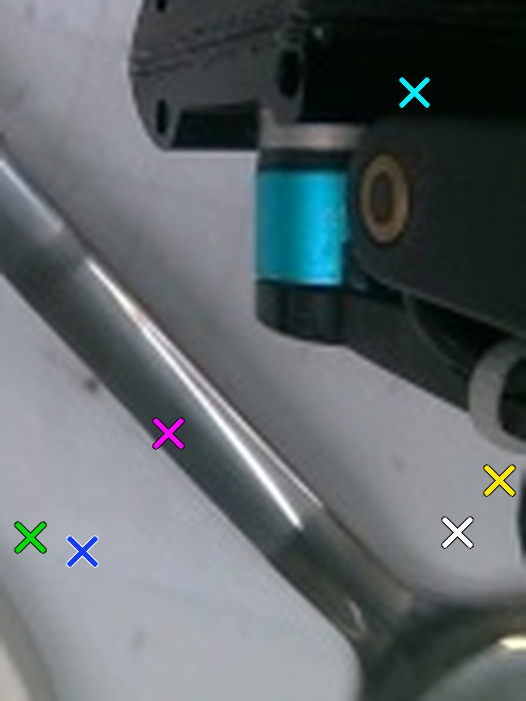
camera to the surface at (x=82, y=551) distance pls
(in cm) 22.4 cm
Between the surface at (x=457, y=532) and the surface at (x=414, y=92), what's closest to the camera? the surface at (x=414, y=92)
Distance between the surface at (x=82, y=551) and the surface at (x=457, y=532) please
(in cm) 8.0 cm
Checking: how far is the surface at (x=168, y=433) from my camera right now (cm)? 21.7 cm
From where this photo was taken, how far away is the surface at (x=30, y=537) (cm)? 22.1 cm
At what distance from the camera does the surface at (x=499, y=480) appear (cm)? 23.1 cm
